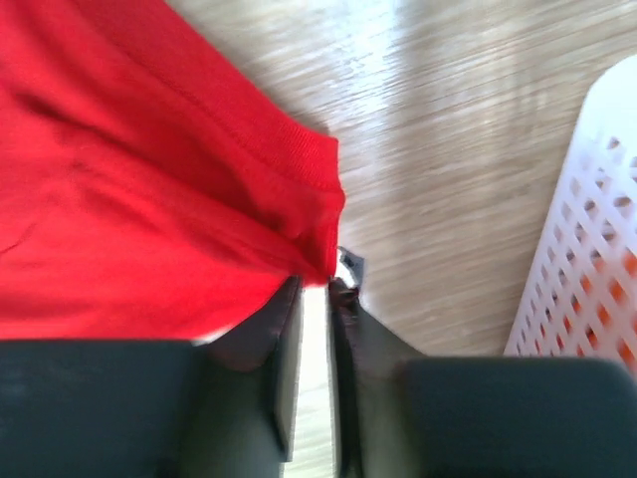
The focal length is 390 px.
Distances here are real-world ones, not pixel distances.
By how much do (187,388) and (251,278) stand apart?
0.130 metres

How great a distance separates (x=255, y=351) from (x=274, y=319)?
0.022 meters

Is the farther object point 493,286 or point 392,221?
point 493,286

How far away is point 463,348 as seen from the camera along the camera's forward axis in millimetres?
230

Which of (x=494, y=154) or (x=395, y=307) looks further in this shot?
(x=395, y=307)

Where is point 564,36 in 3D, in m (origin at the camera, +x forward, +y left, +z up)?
(0.131, -0.083, 0.069)

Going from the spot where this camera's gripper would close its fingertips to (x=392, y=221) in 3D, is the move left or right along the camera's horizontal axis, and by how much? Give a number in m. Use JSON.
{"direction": "right", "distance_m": 0.034}

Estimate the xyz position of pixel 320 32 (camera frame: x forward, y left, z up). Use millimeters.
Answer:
(123, 0, 65)

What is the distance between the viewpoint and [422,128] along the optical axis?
0.478ft

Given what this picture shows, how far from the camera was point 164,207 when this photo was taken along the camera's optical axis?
0.138 metres

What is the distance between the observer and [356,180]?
0.156 metres

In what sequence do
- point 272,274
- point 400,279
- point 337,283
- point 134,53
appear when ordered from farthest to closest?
point 400,279 → point 272,274 → point 337,283 → point 134,53

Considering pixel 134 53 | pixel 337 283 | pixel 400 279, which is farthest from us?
pixel 400 279

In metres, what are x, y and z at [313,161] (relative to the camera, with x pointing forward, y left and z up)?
(0.142, 0.003, 0.028)

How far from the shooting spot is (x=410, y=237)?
0.176 meters

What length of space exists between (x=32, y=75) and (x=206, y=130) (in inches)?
1.99

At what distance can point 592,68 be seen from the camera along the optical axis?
5.45 inches

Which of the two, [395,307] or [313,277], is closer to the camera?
[313,277]

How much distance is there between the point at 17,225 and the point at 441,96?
16.2 centimetres

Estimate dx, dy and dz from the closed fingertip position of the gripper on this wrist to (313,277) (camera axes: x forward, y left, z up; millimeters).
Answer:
(13, 0, 2)

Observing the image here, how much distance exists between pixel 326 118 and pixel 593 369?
121mm

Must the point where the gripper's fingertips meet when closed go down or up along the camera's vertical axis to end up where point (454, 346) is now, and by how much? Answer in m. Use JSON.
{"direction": "down", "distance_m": 0.045}

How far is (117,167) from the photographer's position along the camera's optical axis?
128mm

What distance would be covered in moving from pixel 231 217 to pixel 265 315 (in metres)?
0.052

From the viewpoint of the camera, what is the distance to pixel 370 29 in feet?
0.406

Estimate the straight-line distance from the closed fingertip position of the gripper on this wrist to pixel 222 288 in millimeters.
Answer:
42

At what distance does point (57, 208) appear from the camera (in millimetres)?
136
